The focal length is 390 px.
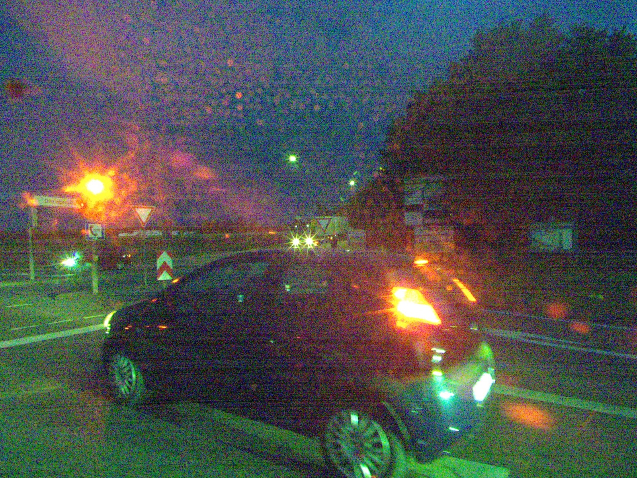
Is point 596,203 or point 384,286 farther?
point 596,203

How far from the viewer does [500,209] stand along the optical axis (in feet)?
62.5

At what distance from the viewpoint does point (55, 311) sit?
364 inches

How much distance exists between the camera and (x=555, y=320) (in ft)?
26.8

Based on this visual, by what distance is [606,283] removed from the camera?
541 inches

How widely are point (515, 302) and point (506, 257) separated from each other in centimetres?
981

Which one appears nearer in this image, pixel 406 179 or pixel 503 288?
pixel 503 288

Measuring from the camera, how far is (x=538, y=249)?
65.8 ft

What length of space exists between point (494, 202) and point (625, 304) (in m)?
10.6

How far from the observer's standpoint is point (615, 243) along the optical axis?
33.0m

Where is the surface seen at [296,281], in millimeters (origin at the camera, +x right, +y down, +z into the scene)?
(-157, 301, 2834)

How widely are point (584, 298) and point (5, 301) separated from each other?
1608 centimetres

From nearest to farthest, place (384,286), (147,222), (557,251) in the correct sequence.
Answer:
(384,286), (147,222), (557,251)

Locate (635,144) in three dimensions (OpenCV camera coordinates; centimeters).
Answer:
(1336, -382, 1678)

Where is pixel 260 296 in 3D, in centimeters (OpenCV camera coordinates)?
(-49, 47, 331)

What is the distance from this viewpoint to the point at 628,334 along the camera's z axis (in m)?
6.89

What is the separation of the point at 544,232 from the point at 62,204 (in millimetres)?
23790

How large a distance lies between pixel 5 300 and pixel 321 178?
21.9 metres

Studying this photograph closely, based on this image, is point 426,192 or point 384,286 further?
point 426,192

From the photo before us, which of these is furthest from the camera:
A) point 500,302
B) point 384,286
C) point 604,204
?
point 604,204

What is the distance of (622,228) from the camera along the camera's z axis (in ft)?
106

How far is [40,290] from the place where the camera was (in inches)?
559

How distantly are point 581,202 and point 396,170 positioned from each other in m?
12.2
